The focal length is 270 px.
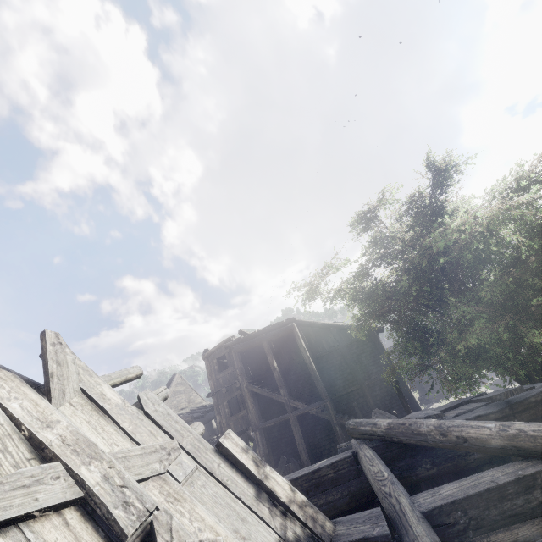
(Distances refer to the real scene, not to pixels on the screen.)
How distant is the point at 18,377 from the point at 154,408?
63.3 inches

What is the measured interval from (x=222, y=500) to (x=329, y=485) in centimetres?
355

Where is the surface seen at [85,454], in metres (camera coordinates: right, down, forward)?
(-1.80, 1.79, 2.64)

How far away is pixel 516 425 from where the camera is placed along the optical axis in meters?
3.86

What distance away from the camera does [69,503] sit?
2.26m

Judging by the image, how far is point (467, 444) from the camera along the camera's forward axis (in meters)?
4.30

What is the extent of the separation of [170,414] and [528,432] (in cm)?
492

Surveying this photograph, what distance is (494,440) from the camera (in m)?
3.99

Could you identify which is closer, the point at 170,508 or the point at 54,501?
the point at 54,501

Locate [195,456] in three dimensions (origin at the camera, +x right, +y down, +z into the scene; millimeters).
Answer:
(-951, 2331, 3398)

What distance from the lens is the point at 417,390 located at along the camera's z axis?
27.0m

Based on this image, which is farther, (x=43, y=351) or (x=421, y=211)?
(x=421, y=211)

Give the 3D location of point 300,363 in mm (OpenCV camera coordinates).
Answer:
(2143, 6801, 19875)

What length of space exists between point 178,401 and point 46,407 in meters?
22.5

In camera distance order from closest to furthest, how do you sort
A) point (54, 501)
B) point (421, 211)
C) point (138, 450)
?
point (54, 501) < point (138, 450) < point (421, 211)

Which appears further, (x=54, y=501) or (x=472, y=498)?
(x=472, y=498)

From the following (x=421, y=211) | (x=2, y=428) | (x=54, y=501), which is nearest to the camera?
(x=54, y=501)

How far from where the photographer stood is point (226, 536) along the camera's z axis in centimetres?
272

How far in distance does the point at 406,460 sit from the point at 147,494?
17.3 ft

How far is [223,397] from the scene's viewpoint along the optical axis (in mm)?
18047

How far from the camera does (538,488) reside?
331 cm

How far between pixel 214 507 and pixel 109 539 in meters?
1.09

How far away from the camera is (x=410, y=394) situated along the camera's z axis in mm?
17734
